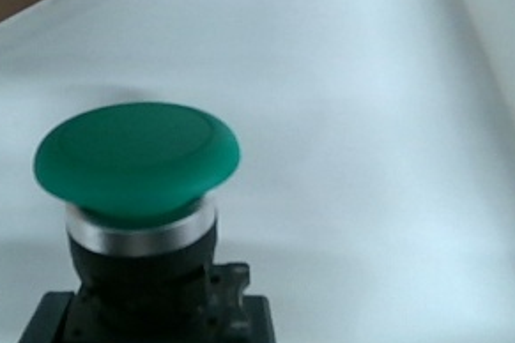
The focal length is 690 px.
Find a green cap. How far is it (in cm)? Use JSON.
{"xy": [131, 163], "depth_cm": 13.8}
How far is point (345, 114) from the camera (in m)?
0.250
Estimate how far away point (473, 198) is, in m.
0.256
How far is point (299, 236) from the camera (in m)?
0.261
